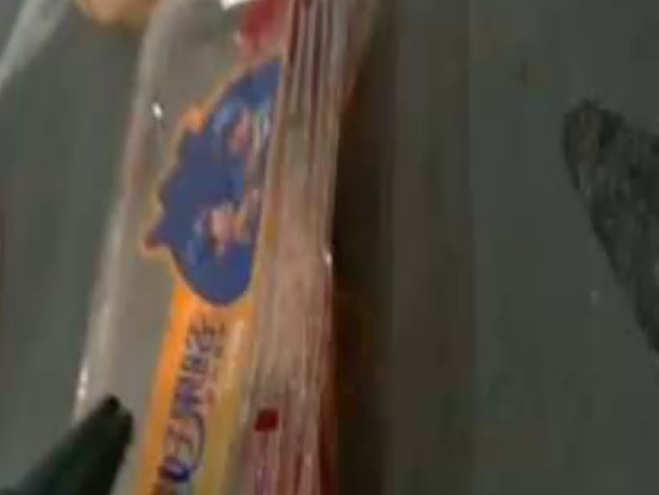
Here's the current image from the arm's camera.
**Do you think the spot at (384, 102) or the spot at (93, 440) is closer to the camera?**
spot at (93, 440)

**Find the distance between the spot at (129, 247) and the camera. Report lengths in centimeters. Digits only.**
25

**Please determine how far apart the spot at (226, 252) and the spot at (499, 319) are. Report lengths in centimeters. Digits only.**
7

